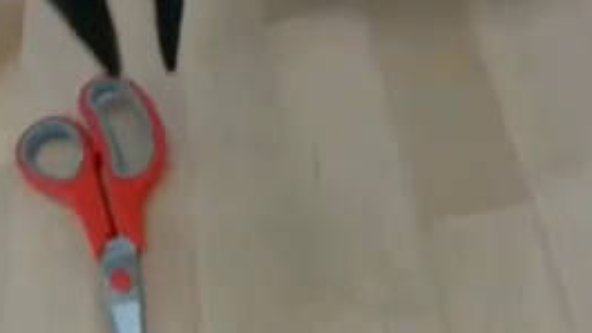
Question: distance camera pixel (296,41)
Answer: About 389 millimetres

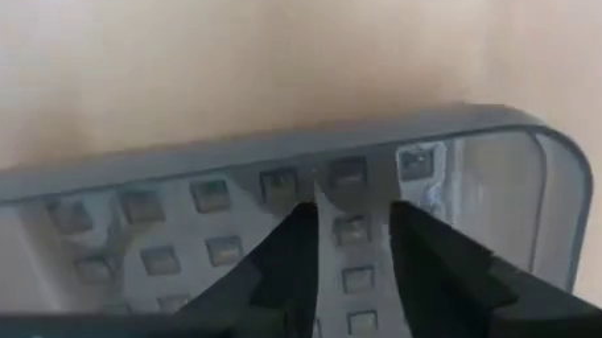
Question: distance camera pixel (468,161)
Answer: About 111 millimetres

